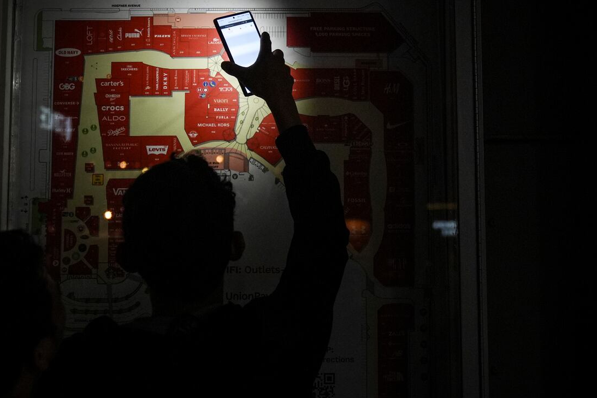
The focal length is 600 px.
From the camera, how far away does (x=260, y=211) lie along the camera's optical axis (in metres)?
1.81

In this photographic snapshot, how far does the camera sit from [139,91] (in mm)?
1810

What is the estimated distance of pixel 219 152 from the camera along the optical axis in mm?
1811

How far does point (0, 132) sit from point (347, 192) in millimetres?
1034

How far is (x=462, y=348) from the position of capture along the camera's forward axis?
167 cm

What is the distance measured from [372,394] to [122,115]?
1.11 metres

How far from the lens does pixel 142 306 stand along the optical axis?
1786 millimetres

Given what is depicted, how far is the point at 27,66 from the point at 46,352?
105 cm

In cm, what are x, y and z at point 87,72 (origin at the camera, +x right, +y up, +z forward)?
(-64, 38, 181)

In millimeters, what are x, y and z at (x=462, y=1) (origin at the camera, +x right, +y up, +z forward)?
(478, 575, 1748)

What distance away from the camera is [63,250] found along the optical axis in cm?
178

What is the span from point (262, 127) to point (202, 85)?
0.74ft

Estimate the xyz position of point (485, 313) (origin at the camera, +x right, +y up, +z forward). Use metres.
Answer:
(0.52, -0.32, 1.68)

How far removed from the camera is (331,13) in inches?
72.3

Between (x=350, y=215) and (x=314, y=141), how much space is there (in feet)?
0.81

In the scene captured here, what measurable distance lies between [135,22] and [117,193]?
1.73 feet

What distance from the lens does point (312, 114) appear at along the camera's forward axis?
1804mm

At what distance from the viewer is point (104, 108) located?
180 cm
